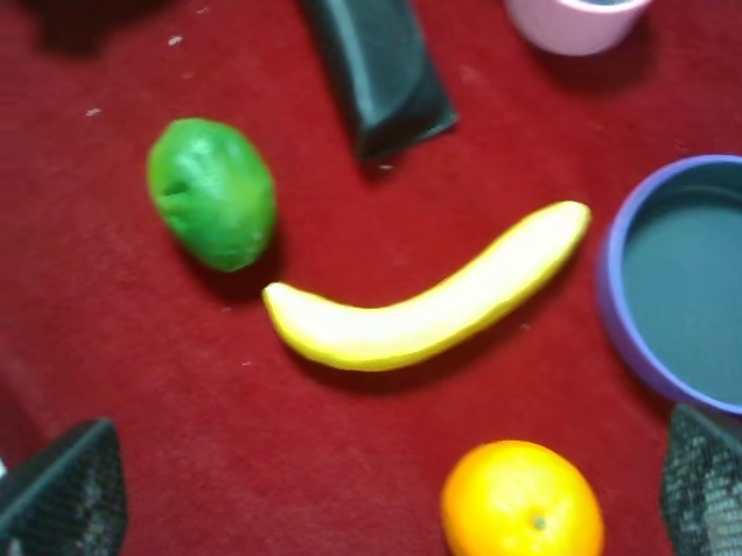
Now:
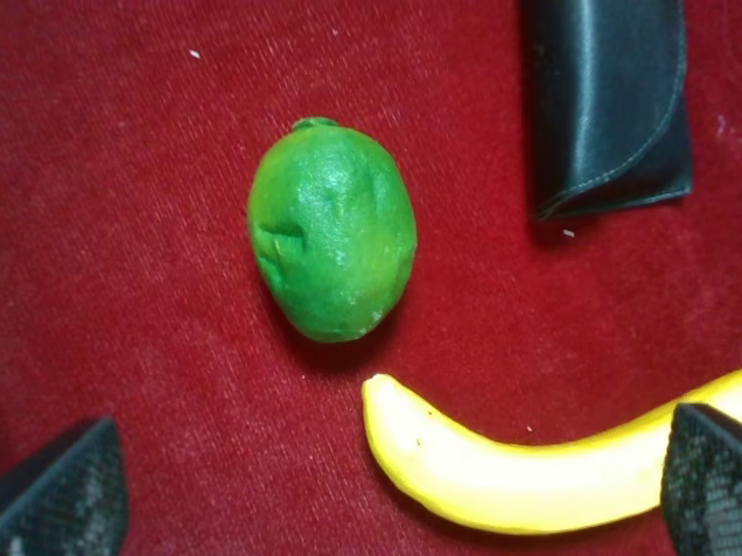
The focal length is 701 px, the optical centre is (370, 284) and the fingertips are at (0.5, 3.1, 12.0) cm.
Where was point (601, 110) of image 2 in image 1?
[370, 72]
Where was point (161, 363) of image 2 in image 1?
[121, 325]
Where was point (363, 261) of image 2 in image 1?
[232, 195]
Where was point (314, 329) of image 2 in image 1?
[215, 254]
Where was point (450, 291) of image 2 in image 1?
[317, 227]
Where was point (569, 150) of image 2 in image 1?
[356, 101]
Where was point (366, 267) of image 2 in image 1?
[236, 198]
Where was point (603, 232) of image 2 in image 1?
[409, 161]
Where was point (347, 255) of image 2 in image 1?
[219, 191]
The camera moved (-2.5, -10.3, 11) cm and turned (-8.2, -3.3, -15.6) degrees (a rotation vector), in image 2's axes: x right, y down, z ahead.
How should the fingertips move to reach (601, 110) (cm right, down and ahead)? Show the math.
Match in image 1: (370, 72)
Lens distortion: small
With the camera's turn undone = (370, 72) rotated by (8.2, 3.3, 15.6) degrees = (486, -29)
Parallax in y = -29 - 110 = -139 px
Pixels from centre = -29 - 284 = -313 px
Depth = (focal length × move down - pixels from centre × move ahead) / parallax = (701 × (-10.3) - (-313) × 11) / (-139) = (-7220.3 - (-3443)) / (-139) = -3777.3 / (-139) = 27.2 cm
Right of the camera = (x - centre x) × depth / focal length = (601 - 370) × 27.2 / 701 = 9.0 cm
Down from the camera = (y - centre y) × depth / focal length = (110 - 284) × 27.2 / 701 = -6.8 cm
From the fingertips = (right, down, depth) - fingertips = (9.0, -6.8, 27.2) - (0.5, 3.1, 12.0) = (8.5, -9.9, 15.2) cm
Is that point where the fingertips would close? no
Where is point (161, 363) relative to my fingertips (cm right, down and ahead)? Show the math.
Match in image 1: (121, 325)
Lens distortion: small
With the camera's turn undone = (121, 325) rotated by (8.2, 3.3, 15.6) degrees = (175, 163)
Parallax in y = 163 - 363 = -200 px
Pixels from centre = 163 - 284 = -121 px
Depth = (focal length × move down - pixels from centre × move ahead) / parallax = (701 × (-10.3) - (-121) × 11) / (-200) = (-7220.3 - (-1331)) / (-200) = -5889.3 / (-200) = 29.4 cm
Right of the camera = (x - centre x) × depth / focal length = (161 - 370) × 29.4 / 701 = -8.8 cm
Down from the camera = (y - centre y) × depth / focal length = (363 - 284) × 29.4 / 701 = 3.3 cm
From the fingertips = (right, down, depth) - fingertips = (-8.8, 3.3, 29.4) - (0.5, 3.1, 12.0) = (-9.3, 0.2, 17.4) cm
Is that point where the fingertips would close? no
